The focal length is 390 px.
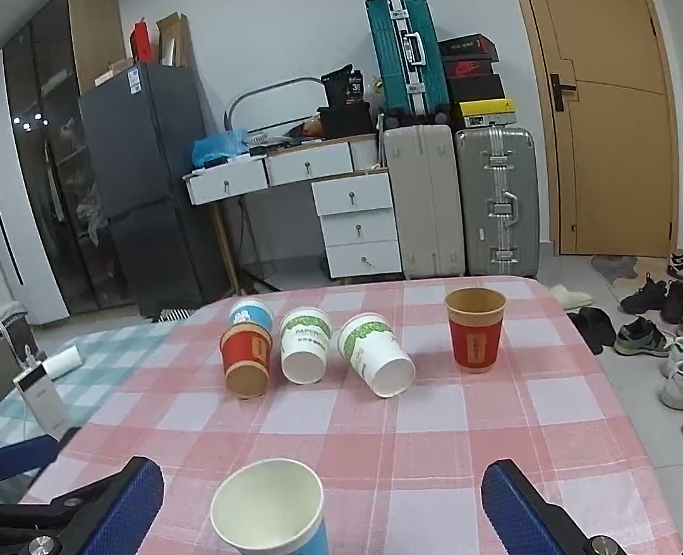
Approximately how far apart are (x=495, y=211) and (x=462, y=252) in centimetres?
25.5

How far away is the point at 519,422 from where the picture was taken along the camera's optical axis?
0.346 meters

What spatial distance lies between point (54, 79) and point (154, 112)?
105.9 cm

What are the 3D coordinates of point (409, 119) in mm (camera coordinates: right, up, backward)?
(310, 739, -1665)

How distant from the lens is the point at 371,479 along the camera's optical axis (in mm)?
312

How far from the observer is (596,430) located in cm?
30.8

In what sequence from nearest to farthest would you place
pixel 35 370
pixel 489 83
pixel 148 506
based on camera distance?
pixel 148 506 < pixel 35 370 < pixel 489 83

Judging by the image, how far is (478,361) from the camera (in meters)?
0.430

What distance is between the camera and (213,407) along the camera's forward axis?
0.455 m

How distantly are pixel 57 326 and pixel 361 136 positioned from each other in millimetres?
2641

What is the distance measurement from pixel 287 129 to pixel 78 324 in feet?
6.572

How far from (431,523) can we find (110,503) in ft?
0.874

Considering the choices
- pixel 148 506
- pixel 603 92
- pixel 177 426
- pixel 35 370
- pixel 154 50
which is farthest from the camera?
pixel 154 50

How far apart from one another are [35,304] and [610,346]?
3.720 metres

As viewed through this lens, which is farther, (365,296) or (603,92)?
(603,92)

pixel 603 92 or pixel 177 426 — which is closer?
pixel 177 426

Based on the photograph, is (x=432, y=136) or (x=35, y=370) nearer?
(x=35, y=370)

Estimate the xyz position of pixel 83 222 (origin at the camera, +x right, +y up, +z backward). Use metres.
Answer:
(-1.699, 0.455, -2.178)

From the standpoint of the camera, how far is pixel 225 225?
233.4 centimetres

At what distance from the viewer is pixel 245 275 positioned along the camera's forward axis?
93.19 inches

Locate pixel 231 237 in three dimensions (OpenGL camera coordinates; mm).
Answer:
(-678, 264, -2358)

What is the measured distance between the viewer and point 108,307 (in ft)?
7.791

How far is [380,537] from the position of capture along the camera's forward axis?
0.252 m
